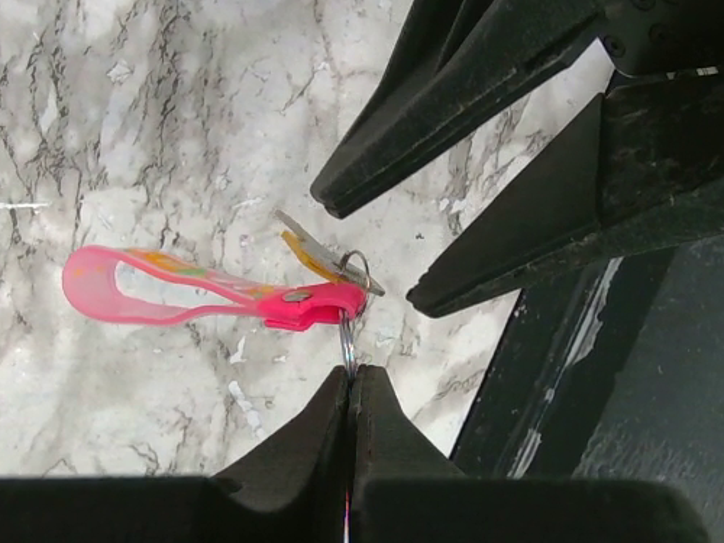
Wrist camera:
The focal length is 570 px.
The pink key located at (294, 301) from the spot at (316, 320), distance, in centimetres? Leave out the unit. 0.7
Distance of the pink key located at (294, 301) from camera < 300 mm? Yes
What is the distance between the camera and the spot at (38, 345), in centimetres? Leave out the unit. 29.3
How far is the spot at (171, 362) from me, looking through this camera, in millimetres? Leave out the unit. 319
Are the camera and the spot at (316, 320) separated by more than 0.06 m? Yes
